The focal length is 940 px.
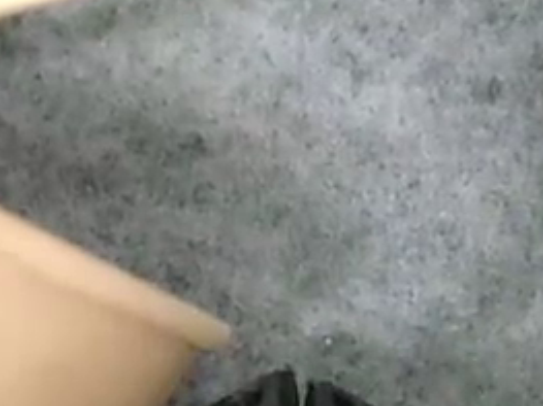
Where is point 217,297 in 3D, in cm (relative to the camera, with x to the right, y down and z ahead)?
(-0.8, 1.5, 14.6)

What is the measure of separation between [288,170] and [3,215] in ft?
0.233

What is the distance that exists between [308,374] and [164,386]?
4.6cm

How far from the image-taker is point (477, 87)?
0.518ft

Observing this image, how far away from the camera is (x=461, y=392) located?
0.145 metres

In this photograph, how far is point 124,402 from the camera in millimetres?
97

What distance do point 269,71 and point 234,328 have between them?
4.3 cm

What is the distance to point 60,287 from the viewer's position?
8.8cm

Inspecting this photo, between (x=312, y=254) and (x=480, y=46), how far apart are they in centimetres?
4.7

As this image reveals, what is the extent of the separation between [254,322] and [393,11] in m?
0.058

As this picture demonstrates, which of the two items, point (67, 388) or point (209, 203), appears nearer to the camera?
point (67, 388)

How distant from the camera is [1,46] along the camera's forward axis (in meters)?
0.152

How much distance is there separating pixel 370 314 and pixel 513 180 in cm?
3.3

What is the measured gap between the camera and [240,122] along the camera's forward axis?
15.3 centimetres

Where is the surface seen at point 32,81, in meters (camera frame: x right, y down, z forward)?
(-0.037, -0.019, 0.151)

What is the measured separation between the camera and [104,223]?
0.482 feet

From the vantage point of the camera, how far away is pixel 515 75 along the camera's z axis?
0.159 metres

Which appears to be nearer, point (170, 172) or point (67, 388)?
point (67, 388)

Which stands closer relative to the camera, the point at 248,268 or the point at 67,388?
the point at 67,388

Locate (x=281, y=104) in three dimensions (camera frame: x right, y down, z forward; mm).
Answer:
(2, -16, 154)

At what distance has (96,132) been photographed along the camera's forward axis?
150mm
